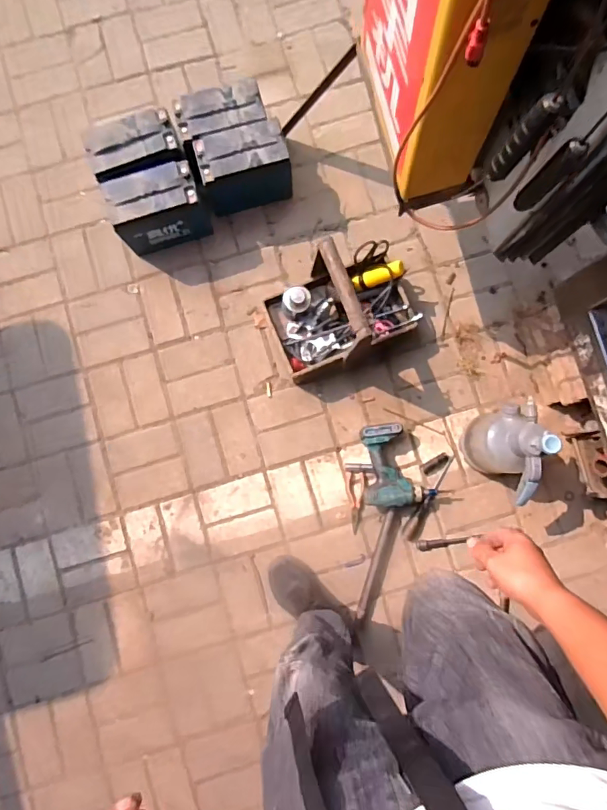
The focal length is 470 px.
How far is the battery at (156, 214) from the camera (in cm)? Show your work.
Edges: (110, 223), (199, 195)
Actual size ≈ 24.1 cm
Size in the image = √((199 - 110)² + (223 - 195)²) = 93 px
Depth = focal length · actual size / size in the image = 470 · 24.1 / 93 = 121.8 cm
